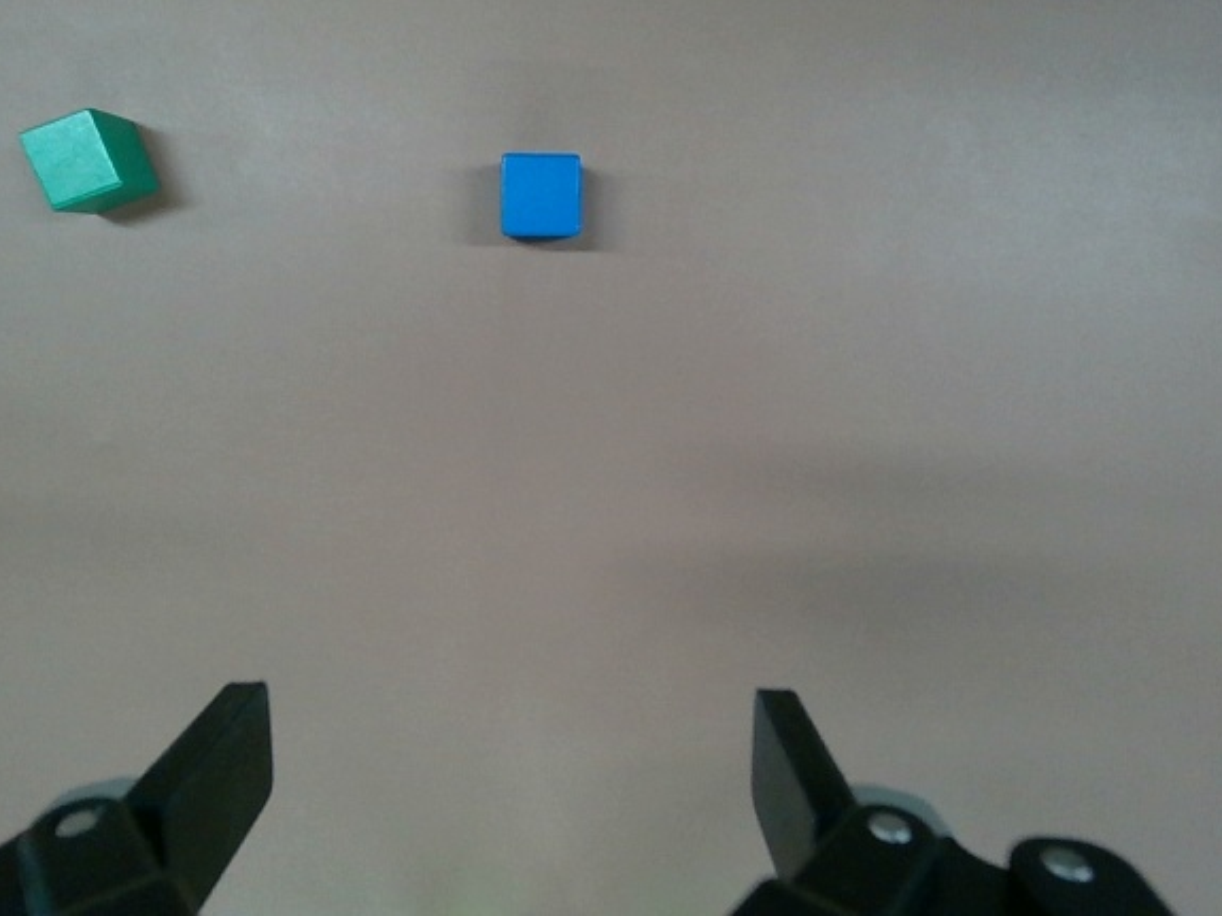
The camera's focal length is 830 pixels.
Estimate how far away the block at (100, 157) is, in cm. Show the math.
Actual span ≈ 6.5 cm
Endpoints: (40, 180), (141, 142)
Span in the image = sqrt((141 - 40)^2 + (180 - 142)^2) = 108 px
Depth = focal length * actual span / span in the image = 830 * 6.5 / 108 = 50.0 cm
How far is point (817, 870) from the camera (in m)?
0.099
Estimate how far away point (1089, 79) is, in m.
0.552
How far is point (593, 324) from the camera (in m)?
0.577
